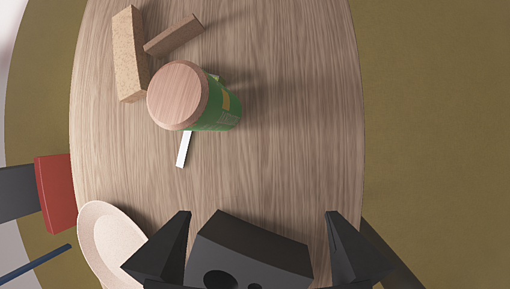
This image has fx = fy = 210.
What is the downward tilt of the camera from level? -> 82°
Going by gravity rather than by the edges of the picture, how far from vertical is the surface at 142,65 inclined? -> 0°
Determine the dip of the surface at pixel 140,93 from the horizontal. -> 89°
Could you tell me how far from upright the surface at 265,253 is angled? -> 0°
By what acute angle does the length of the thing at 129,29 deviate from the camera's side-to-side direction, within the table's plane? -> 73°
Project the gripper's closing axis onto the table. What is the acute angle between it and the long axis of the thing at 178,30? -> 26°
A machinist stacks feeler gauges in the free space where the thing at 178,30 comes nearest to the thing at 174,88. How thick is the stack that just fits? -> 94 millimeters
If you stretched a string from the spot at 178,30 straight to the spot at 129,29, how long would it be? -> 100 millimeters
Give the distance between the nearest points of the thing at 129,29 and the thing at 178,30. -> 21 millimeters
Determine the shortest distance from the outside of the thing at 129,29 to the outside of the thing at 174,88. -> 89 millimeters
